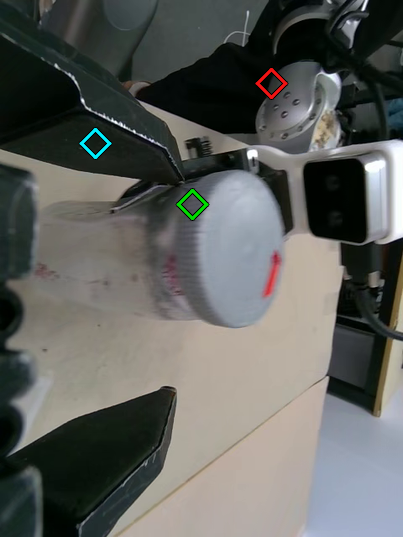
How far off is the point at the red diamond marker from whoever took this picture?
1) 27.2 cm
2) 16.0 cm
1

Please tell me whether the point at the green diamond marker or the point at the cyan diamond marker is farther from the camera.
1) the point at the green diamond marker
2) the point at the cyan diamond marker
1

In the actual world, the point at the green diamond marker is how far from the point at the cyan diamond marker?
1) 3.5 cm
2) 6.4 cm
1

